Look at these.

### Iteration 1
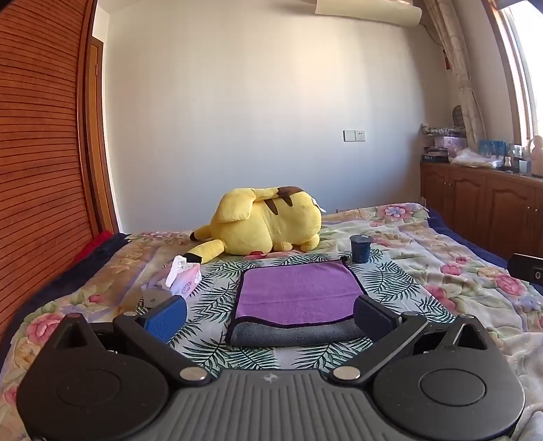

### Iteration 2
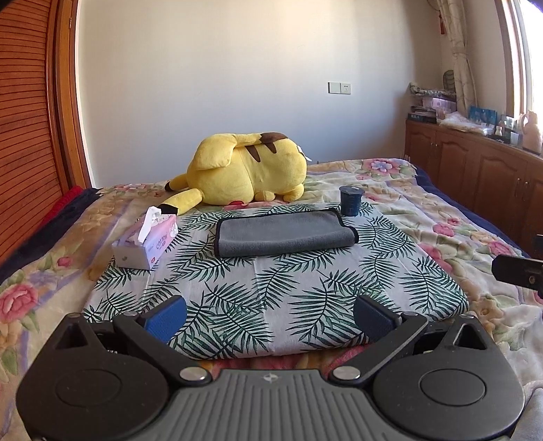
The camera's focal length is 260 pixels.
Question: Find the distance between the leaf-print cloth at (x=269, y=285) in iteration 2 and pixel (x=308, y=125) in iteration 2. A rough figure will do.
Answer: about 156 cm

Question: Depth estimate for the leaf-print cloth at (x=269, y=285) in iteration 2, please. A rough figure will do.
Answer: about 42 cm

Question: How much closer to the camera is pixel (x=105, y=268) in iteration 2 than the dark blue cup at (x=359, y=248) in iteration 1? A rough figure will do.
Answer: 20 cm

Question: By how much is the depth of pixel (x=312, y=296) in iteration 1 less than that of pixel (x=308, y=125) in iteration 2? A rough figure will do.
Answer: 120 cm

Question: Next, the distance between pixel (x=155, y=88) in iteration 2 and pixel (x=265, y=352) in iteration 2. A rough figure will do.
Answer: about 179 cm

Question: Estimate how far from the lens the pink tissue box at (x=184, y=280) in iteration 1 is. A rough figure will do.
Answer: about 56 cm

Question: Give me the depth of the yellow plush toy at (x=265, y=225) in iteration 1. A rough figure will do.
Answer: about 86 cm

